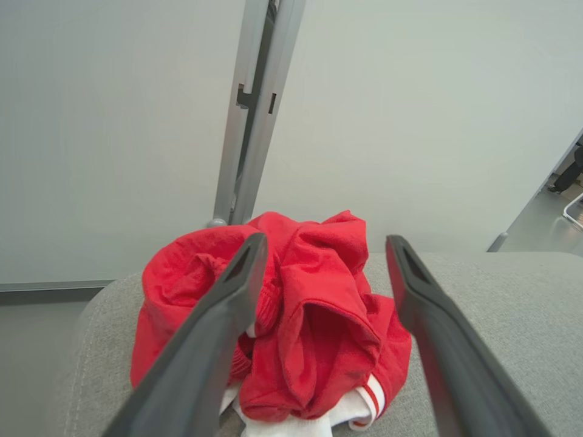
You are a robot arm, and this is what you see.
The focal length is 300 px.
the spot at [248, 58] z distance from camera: 47.5 centimetres
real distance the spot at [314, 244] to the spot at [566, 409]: 33.7 centimetres
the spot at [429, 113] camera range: 62.4 centimetres
